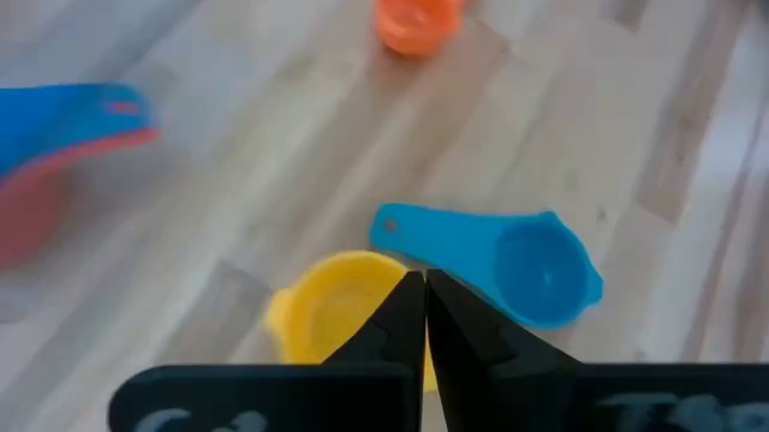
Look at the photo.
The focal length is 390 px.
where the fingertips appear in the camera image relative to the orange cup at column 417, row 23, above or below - below
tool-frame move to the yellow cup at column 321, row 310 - 0.051 metres to the left / 0.075 metres down / 0.104 metres forward
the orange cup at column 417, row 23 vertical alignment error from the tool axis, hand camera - 0.093 metres up
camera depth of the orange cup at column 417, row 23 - 0.279 metres
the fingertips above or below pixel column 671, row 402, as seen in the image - above
